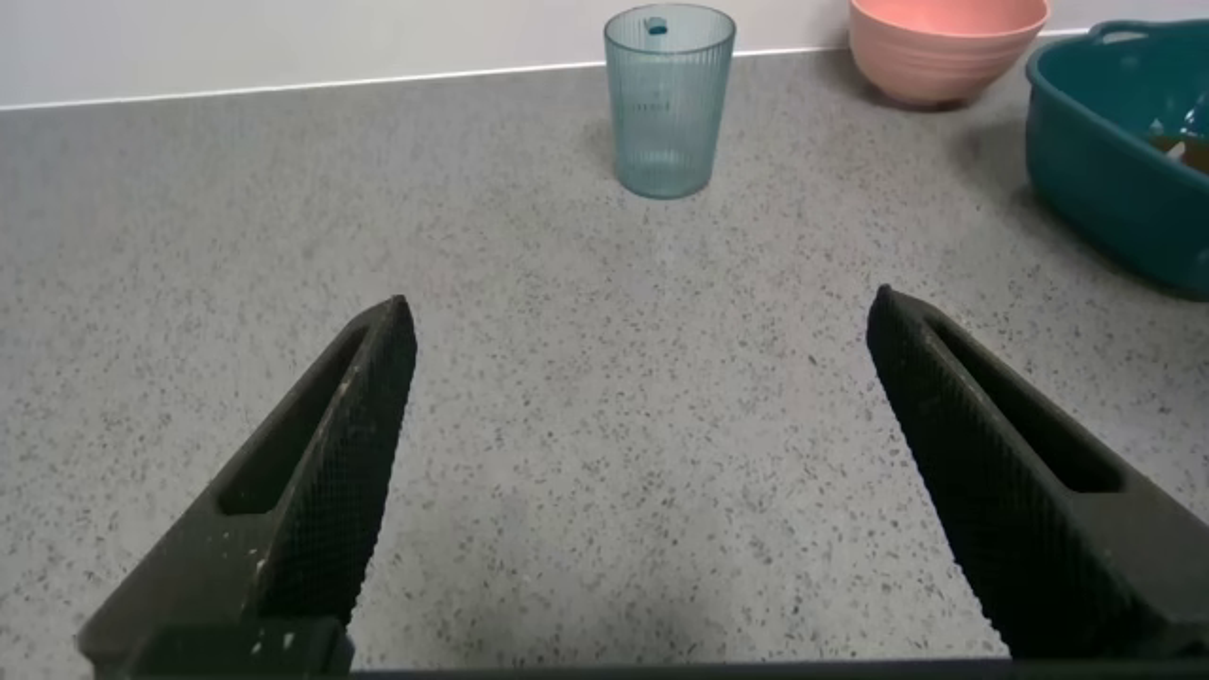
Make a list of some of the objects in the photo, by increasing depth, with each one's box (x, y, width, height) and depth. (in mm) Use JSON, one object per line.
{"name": "blue ribbed glass cup", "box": [604, 4, 133, 194], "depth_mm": 364}
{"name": "teal plastic basin", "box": [1026, 21, 183, 277], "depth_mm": 425}
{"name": "pink bowl", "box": [850, 0, 198, 106], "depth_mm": 463}

